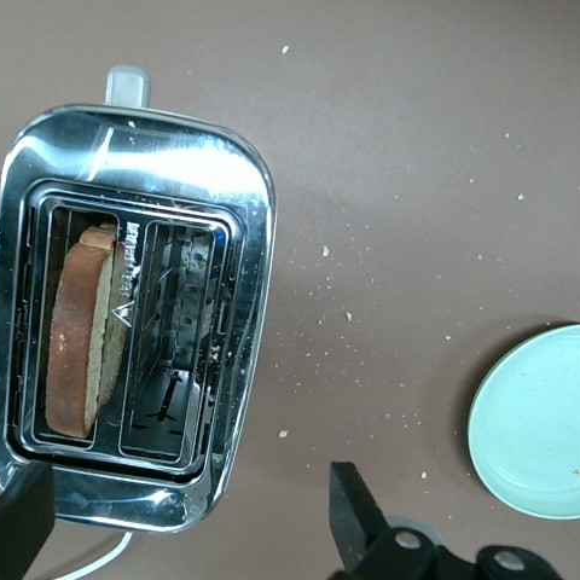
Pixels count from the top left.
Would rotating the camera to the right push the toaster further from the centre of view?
Yes

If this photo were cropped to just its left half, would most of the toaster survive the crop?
Yes

